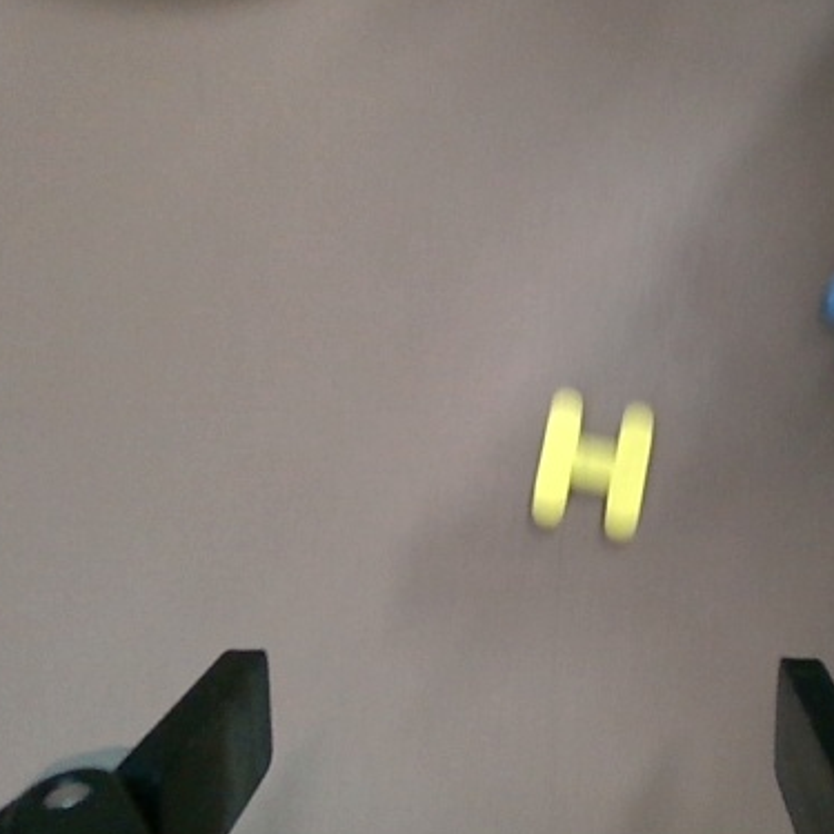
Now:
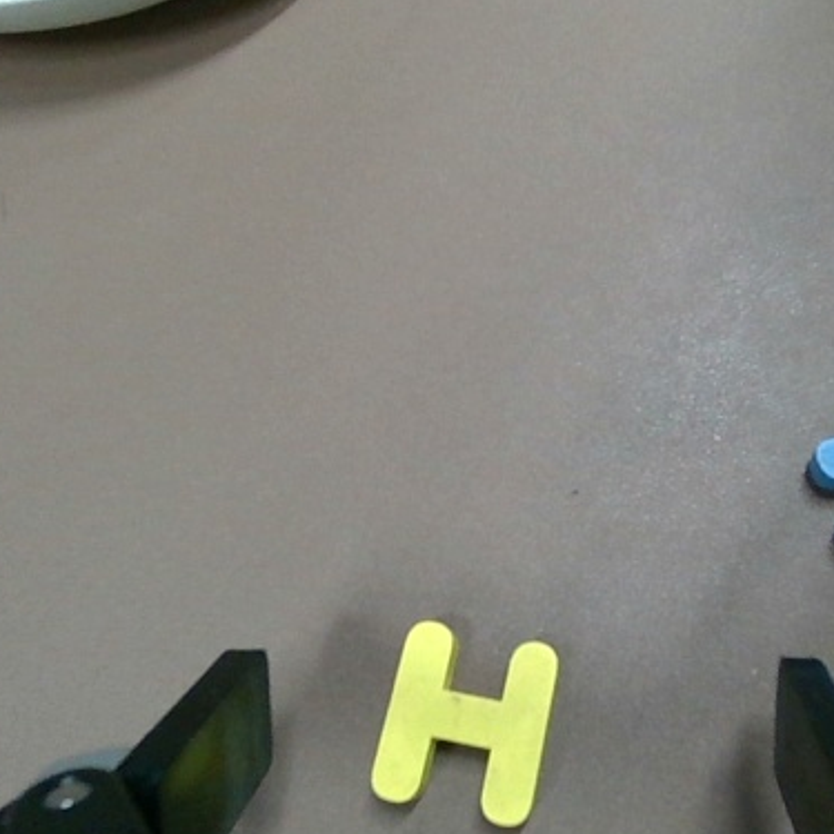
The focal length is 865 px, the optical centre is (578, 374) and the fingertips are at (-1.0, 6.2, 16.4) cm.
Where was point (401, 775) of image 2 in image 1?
[550, 510]
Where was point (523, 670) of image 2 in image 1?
[631, 425]
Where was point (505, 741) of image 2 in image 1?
[619, 482]
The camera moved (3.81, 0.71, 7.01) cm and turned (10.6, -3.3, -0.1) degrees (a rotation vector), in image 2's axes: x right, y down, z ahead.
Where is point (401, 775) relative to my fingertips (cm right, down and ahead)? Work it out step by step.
Same point in image 1: (550, 510)
Lens distortion: small
Without the rotation = (550, 510) rotated by (-10.6, 3.3, 0.1) degrees = (599, 681)
Disparity in x = 599 - 401 = 198 px
Pixels from centre = 599 - 578 = 21 px
Depth = (focal length * move right - pixels from centre * move ahead) / disparity = (865 * 3.81 - 21 * 7.01) / 198 = (3295.65 - 147.21) / 198 = 3148.44 / 198 = 15.9 cm
Right of the camera = (x - centre x) * depth / focal length = (401 - 578) * 15.9 / 865 = -3.3 cm
Down from the camera = (y - centre y) * depth / focal length = (775 - 374) * 15.9 / 865 = 7.4 cm
Offset = (right, down, depth) - fingertips = (-3.3, 7.4, 15.9) - (-1.0, 6.2, 16.4) = (-2.3, 1.2, -0.5) cm
Between the fingers? maybe
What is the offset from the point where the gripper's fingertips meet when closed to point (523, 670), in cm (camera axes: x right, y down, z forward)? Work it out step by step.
Same point in image 1: (631, 425)
Lens distortion: small
Without the rotation = (631, 425) rotated by (-10.6, 3.3, 0.1) degrees = (683, 590)
Disparity in x = 683 - 523 = 160 px
Pixels from centre = 683 - 578 = 105 px
Depth = (focal length * move right - pixels from centre * move ahead) / disparity = (865 * 3.81 - 105 * 7.01) / 160 = (3295.65 - 736.05) / 160 = 2559.6 / 160 = 16.0 cm
Right of the camera = (x - centre x) * depth / focal length = (523 - 578) * 16.0 / 865 = -1.0 cm
Down from the camera = (y - centre y) * depth / focal length = (670 - 374) * 16.0 / 865 = 5.5 cm
Offset = (right, down, depth) - fingertips = (-1.0, 5.5, 16.0) - (-1.0, 6.2, 16.4) = (0.0, -0.7, -0.4) cm
Between the fingers? yes
